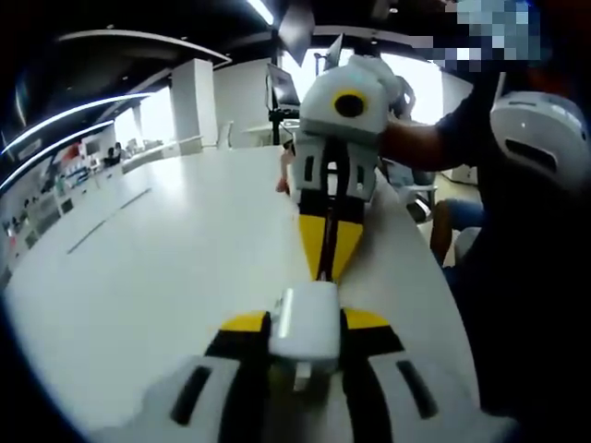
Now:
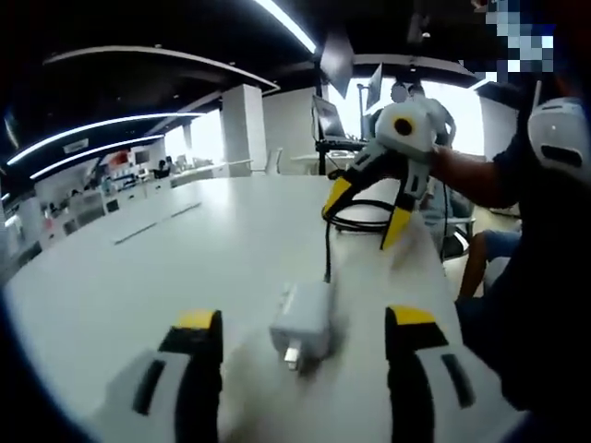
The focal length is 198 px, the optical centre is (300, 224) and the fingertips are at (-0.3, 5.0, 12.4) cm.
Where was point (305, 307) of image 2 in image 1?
[308, 325]
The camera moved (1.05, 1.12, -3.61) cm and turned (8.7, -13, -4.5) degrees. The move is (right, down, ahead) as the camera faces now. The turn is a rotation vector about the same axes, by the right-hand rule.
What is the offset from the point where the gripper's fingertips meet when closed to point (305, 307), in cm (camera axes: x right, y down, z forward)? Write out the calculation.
Same point in image 1: (308, 325)
Lens distortion: small
Corrected for the turn = (308, 325) rotated by (-8.7, 13, 4.5) degrees = (347, 373)
Parallax in y = 373 − 307 = 66 px
Pixels from centre = 373 − 224 = 149 px
Depth = (focal length × move down − pixels from centre × move ahead) ÷ parallax = (198 × 1.12 − 149 × (-3.61)) ÷ 66 = (221.76 − (-537.89)) ÷ 66 = 759.65 ÷ 66 = 11.5 cm
Right of the camera ≈ 0.3 cm
Down from the camera ≈ 5.1 cm
Offset = (right, down, depth) − fingertips = (0.3, 5.1, 11.5) − (-0.3, 5.0, 12.4) = (0.6, 0.1, -0.9) cm
Between the fingers? yes
